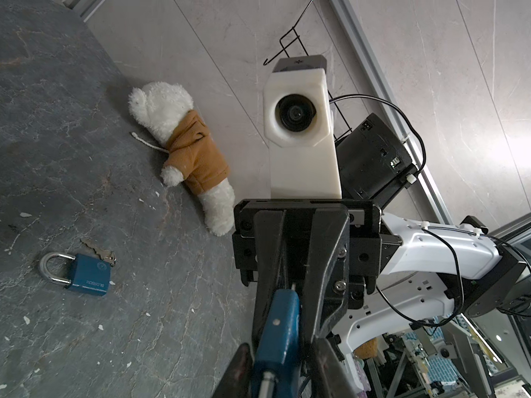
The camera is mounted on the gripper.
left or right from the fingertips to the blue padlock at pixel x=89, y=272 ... left
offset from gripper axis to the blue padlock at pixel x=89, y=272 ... 8.0 inches to the left and 3.3 inches down
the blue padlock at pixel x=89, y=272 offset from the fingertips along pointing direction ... 6.1 inches
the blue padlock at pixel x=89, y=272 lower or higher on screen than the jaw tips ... higher
